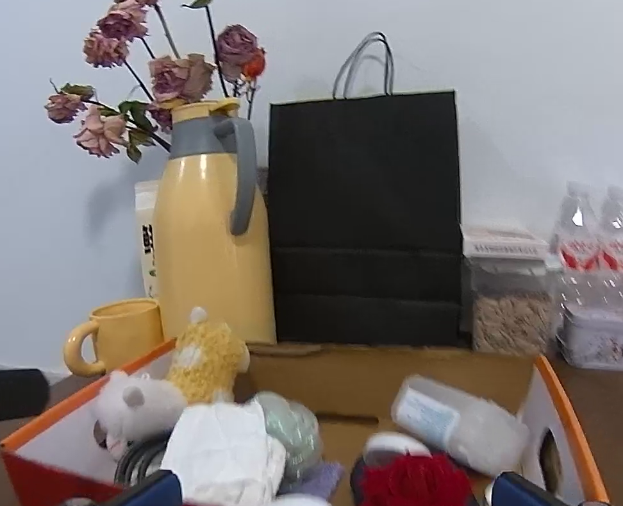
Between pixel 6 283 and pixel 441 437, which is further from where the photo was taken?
pixel 6 283

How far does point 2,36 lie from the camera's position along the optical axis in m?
0.95

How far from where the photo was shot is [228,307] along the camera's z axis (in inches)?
20.58

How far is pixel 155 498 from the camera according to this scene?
0.10 m

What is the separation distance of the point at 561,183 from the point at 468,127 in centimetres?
15.2

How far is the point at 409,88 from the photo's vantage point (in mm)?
666

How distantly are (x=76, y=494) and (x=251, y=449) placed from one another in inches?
4.25

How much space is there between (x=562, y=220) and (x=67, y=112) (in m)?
0.75

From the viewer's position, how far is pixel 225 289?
52.0 centimetres

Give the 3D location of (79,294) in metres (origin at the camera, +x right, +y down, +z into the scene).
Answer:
(-0.494, 0.065, 0.930)

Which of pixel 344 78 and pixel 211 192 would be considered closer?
pixel 211 192

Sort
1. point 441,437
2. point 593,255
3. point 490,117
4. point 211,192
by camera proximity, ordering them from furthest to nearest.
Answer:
point 490,117 → point 593,255 → point 211,192 → point 441,437

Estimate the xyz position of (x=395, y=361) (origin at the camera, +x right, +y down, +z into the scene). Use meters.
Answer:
(0.068, 0.087, 0.377)

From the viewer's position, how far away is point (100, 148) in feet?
1.92

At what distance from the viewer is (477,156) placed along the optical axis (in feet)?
2.12

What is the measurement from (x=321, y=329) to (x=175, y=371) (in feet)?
0.99

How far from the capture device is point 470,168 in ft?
2.14

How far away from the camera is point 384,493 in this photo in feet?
0.66

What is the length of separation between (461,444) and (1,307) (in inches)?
46.44

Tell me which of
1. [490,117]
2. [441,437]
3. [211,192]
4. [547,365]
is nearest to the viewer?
[441,437]

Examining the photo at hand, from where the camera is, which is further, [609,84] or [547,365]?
[609,84]

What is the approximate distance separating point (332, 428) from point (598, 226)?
467 millimetres

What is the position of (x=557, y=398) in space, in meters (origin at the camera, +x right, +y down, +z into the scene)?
(0.159, 0.087, 0.266)
